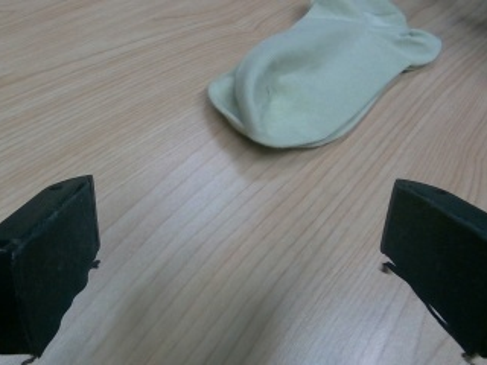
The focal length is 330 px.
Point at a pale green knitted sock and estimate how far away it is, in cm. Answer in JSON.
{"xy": [296, 95], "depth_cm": 18.2}
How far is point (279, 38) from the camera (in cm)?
19.3
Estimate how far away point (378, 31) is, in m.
0.236
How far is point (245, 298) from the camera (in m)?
0.127
